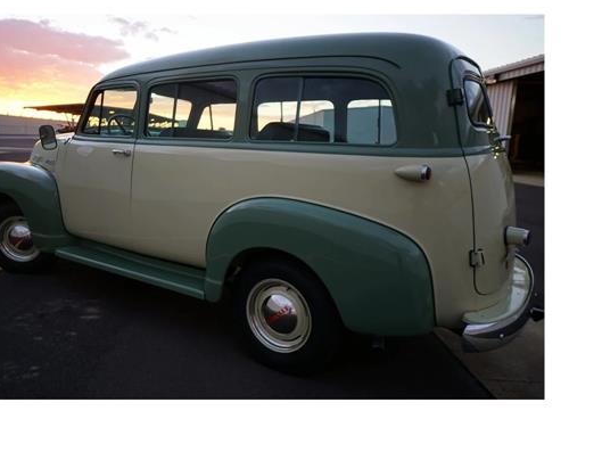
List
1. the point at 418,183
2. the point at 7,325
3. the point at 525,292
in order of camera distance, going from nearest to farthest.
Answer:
the point at 418,183 → the point at 525,292 → the point at 7,325

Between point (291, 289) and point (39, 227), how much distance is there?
2.74 m

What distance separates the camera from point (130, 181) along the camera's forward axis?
3214 millimetres

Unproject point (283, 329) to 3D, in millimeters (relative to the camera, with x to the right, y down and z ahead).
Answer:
(-106, 664, 2551)

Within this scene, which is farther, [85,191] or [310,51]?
[85,191]

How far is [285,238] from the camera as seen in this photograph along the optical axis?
2.32 metres

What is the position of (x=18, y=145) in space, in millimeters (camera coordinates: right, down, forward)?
(-14369, -4157, 20611)

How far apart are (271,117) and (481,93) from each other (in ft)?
4.84

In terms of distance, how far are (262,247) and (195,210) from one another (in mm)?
688

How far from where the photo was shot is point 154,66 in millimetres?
3189

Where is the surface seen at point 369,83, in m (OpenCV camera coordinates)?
(0.40, -0.83, 2.22)

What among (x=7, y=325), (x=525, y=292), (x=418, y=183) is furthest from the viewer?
(x=7, y=325)

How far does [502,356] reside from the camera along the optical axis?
9.07 feet

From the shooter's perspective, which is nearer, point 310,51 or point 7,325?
point 310,51

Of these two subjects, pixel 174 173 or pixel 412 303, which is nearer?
pixel 412 303

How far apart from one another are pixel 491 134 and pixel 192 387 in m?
2.50

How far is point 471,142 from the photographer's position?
7.12 ft

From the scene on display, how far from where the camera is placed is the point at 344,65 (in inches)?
88.9

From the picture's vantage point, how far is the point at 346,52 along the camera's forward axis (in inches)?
88.7

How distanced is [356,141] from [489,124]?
1.10 m

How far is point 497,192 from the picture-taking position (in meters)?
2.32

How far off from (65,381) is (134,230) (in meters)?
1.19

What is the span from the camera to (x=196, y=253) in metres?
2.93
